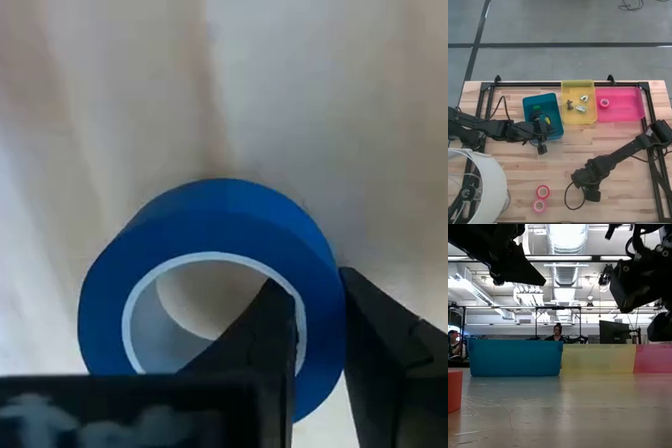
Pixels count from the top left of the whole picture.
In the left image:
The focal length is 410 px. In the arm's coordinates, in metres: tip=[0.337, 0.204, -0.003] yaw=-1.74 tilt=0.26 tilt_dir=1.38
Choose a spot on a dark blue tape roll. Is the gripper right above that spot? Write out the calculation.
Dark blue tape roll: pixel (214, 254)
Going straight down, the gripper lands at: (323, 292)
Gap right in the picture ≈ -0.021 m
Gap up in the picture ≈ 0.020 m
Picture right, in the arm's axes = (cos(yaw), sin(yaw)) = (cos(-1.74), sin(-1.74)) = (-0.168, -0.986)
Picture up, in the arm's axes = (-sin(yaw), cos(yaw)) = (0.986, -0.168)
Move = gap right × picture right + gap up × picture up = -0.021 × (-0.168, -0.986) + 0.020 × (0.986, -0.168) = (0.023, 0.017) m
Target = tip + move = (0.337, 0.204) + (0.023, 0.017) = (0.360, 0.221) m
Distance to move = √(0.023² + 0.017²) = 0.029 m
Lined up (within 0.02 m)? 0.029 ≥ 0.02, so no
